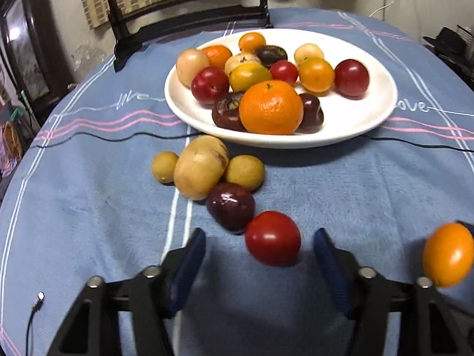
1. Suppose a radar at the camera lens pinged once. Would the echo off the orange fruit at 271,107 arrive before the echo off the red tomato at 282,70?
A. no
B. yes
B
2. Using the usual image convention with the origin at the top-left corner, which has a greater row index: the red tomato at 282,70 or the red fruit at 273,236?
A. the red fruit
B. the red tomato
A
